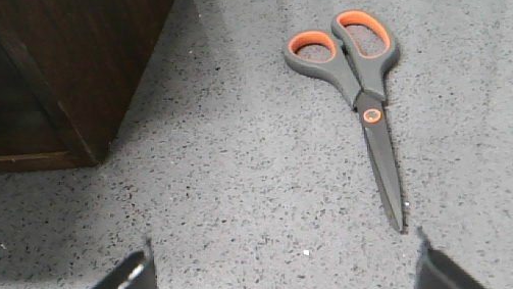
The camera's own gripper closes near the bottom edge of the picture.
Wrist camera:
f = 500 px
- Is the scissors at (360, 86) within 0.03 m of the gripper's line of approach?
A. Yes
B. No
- B
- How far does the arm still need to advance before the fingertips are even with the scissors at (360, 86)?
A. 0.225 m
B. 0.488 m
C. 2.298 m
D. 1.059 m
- A
